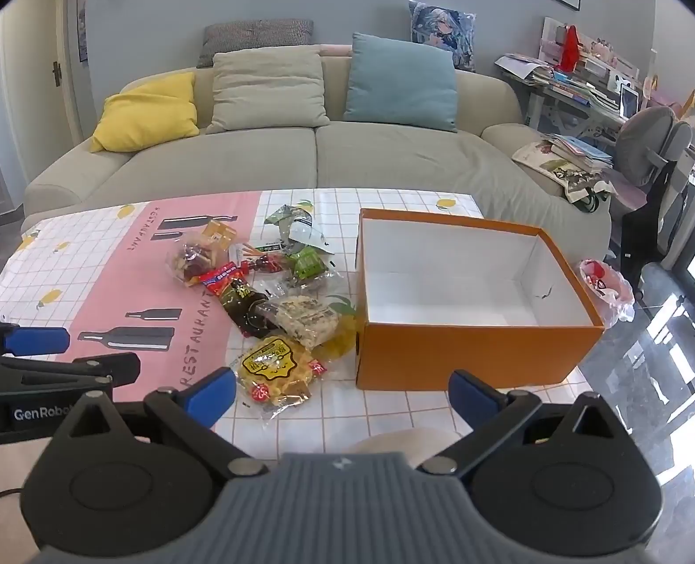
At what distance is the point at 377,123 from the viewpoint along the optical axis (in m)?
1.156

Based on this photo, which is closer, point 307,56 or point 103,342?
point 103,342

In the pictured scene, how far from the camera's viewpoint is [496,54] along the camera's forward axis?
4.159ft

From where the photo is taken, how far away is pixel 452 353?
1.058 ft

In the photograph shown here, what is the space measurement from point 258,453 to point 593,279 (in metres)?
1.102

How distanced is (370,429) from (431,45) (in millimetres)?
1531

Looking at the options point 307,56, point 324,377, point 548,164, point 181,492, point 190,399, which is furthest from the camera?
point 307,56

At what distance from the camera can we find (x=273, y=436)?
0.319 m

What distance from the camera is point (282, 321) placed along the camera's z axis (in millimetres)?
386

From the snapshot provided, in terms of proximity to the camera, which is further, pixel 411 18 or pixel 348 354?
pixel 411 18

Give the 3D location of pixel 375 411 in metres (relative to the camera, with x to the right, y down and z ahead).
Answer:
(0.031, 0.145, 0.349)

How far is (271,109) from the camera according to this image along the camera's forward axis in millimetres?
1042

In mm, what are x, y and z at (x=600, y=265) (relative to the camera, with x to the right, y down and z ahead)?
(876, -67, 898)

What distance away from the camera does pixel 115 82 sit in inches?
45.65

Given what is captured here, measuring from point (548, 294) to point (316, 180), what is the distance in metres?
0.607

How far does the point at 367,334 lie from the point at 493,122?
4.726 ft

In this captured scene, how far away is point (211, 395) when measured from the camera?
0.102m

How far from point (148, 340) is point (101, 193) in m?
0.677

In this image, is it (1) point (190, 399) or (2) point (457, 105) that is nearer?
(1) point (190, 399)

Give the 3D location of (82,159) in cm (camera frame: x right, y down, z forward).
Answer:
(-94.0, -45.0, 83.2)

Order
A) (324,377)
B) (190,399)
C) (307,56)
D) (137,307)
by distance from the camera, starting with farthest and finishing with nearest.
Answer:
1. (307,56)
2. (137,307)
3. (324,377)
4. (190,399)

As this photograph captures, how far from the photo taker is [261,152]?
0.892 metres

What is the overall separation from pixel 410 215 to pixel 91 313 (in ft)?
1.716
